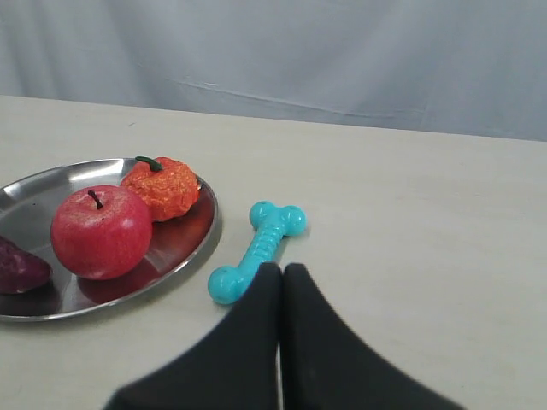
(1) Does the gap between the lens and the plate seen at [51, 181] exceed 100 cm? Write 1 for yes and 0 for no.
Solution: 0
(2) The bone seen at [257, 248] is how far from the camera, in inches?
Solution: Its depth is about 15.1 in.
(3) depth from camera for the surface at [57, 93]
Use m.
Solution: Depth: 1.123 m.
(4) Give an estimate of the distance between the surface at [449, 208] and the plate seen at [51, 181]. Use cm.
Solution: roughly 46.3 cm
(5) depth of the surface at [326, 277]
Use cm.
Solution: Maybe 38.6 cm.
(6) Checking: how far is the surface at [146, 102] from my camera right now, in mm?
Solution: That's 1101 mm.
